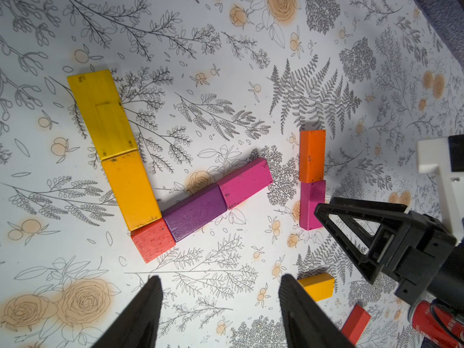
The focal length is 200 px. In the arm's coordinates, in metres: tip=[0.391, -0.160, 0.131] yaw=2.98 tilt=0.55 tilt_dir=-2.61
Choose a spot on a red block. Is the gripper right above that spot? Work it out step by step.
Red block: pixel (153, 241)
Spot straight below the gripper: (173, 217)
Error right in the picture: about -0.019 m
Error up in the picture: about -0.017 m
Picture right, in the arm's axes = (cos(yaw), sin(yaw)) = (cos(2.98), sin(2.98)) = (-0.987, 0.161)
Picture up, in the arm's axes = (-sin(yaw), cos(yaw)) = (-0.161, -0.987)
Move = error right * picture right + error up * picture up = -0.019 * (-0.987, 0.161) + (-0.017) * (-0.161, -0.987) = (0.021, 0.014) m
Target = tip + move = (0.391, -0.160) + (0.021, 0.014) = (0.412, -0.146) m
Length of the move = sqrt(0.021^2 + 0.014^2) = 0.025 m
Lined up (within 0.02 m)? 0.025 >= 0.02, so no
